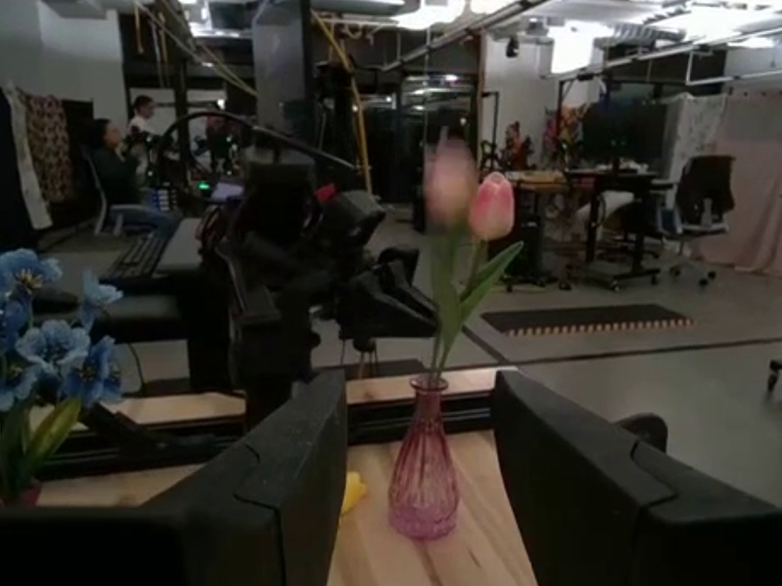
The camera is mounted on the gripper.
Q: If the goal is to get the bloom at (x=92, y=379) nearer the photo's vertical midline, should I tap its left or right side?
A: Left.
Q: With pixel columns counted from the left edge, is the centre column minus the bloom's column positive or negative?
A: Positive.
